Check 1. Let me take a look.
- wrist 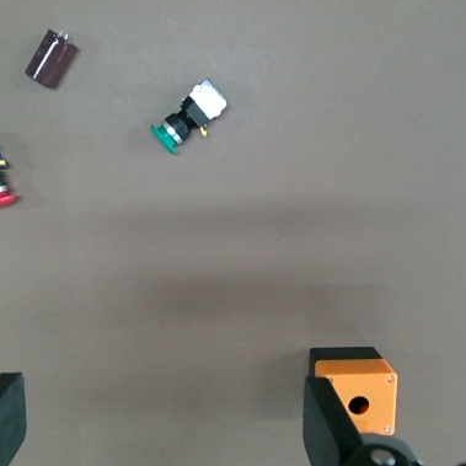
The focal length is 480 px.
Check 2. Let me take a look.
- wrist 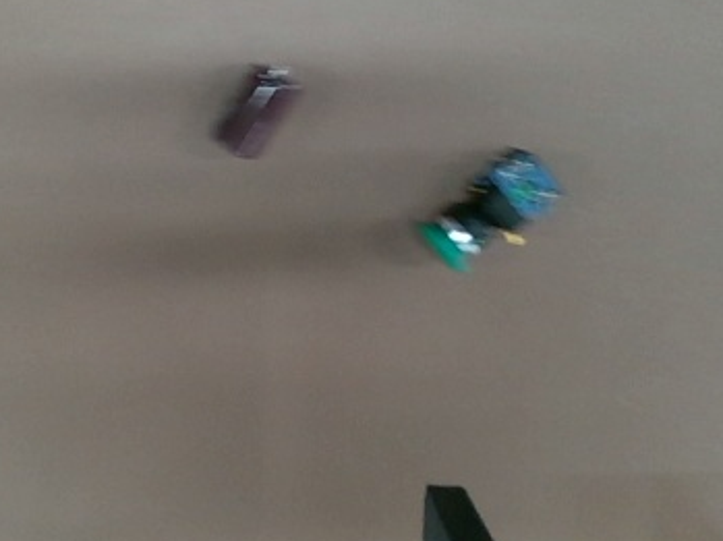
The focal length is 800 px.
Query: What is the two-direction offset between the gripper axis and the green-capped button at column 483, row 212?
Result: right by 154mm / up by 21mm
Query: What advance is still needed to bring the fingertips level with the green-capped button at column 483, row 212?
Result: 315mm
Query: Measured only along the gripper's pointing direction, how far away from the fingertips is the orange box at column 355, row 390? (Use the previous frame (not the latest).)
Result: 307mm
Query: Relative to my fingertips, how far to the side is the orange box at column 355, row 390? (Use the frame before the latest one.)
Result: right by 175mm
